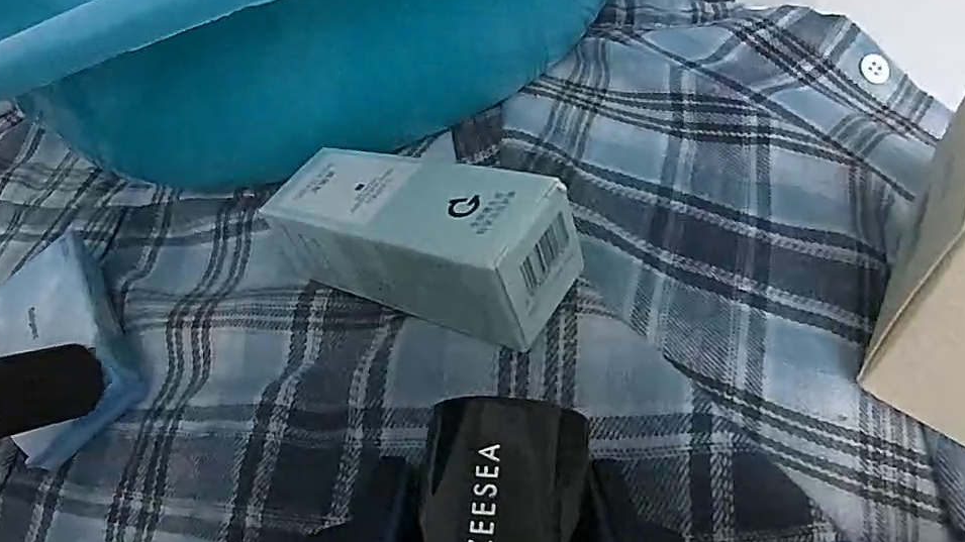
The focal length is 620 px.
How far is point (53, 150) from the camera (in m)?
0.26
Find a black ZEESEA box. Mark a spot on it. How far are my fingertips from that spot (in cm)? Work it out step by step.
Where the fingertips would meet: at (494, 486), depth ≈ 12.9 cm
Black ZEESEA box: at (502, 519), depth ≈ 9.6 cm
Forward = object depth - fingertip depth = 9.6 - 12.9 = -3.3 cm
Right of the fingertips ≈ 0.1 cm
Down from the fingertips ≈ -0.4 cm
Total distance = √(forward² + right² + down²) = √((-3.3)² + 0.1² + (-0.4)²) = 3.3 cm
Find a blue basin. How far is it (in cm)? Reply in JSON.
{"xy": [289, 43], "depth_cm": 13.3}
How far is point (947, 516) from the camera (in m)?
0.11
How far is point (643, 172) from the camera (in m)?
0.19
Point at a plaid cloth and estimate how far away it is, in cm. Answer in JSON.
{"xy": [713, 205], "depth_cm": 17.4}
